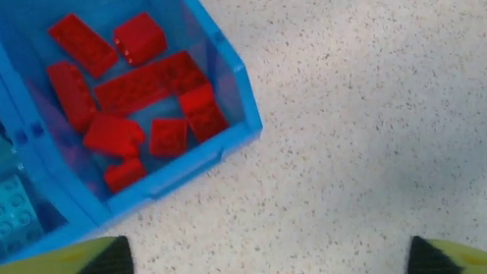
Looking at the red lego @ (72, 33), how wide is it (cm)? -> 3.2
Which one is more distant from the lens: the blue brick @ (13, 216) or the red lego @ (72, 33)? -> red lego
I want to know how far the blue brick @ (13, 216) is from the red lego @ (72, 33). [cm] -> 17.8
